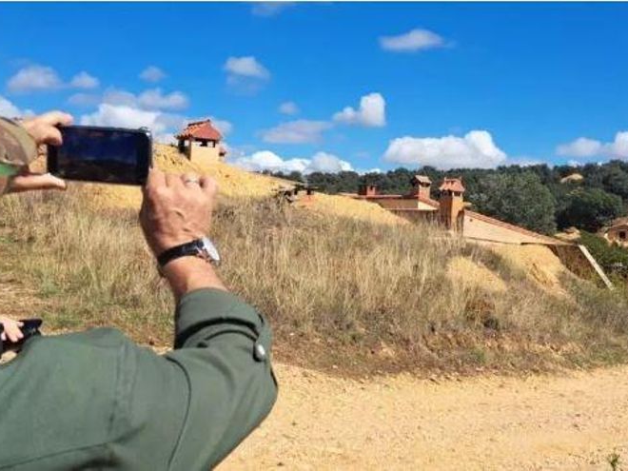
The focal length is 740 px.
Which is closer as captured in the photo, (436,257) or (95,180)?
(95,180)

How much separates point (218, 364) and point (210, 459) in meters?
0.15

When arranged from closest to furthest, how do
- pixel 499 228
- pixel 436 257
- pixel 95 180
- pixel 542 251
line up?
pixel 95 180, pixel 436 257, pixel 542 251, pixel 499 228

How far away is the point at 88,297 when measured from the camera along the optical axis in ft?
25.9

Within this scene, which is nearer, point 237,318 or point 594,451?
point 237,318

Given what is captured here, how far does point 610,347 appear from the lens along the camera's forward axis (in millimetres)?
11604

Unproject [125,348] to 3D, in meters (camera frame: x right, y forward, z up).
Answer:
(-0.29, 1.15, -0.17)

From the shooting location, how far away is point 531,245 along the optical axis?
78.8 feet

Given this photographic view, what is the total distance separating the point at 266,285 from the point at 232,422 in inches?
303

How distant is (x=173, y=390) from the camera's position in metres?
1.16

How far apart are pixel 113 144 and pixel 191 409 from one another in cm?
71

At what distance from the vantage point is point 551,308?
12323 millimetres

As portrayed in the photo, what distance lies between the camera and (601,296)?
1511 cm

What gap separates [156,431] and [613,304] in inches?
578

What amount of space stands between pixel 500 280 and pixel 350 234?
3.64 metres

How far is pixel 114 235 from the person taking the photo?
9.77 meters

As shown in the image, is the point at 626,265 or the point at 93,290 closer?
the point at 93,290

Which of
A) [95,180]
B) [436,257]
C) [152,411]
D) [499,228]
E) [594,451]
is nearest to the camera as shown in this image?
[152,411]

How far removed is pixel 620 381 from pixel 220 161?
29455 millimetres

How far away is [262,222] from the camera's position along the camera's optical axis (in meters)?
13.9

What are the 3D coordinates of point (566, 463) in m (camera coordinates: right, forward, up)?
(2.05, 6.00, -1.85)

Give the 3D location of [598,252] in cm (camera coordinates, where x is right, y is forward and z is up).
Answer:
(1536, 3992, -93)

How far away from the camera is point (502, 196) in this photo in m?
70.6
